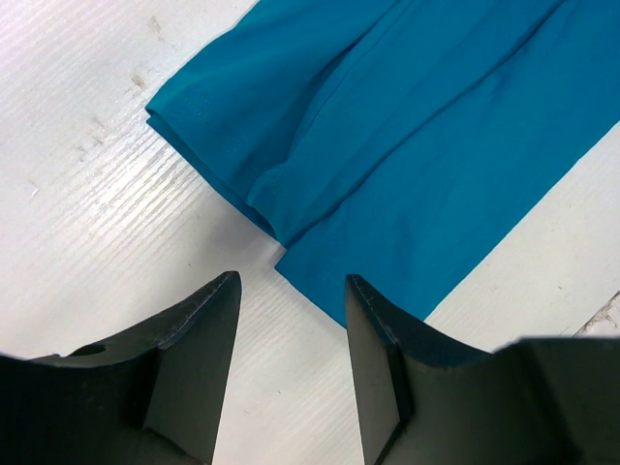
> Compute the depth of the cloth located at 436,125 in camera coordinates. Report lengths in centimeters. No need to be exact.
23 cm
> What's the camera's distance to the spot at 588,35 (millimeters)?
235 mm
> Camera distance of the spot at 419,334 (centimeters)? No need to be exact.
9 cm
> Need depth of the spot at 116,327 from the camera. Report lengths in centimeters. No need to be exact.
22 cm
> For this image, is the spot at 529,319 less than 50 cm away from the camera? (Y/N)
Y
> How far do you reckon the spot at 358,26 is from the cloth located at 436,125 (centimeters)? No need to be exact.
7 cm
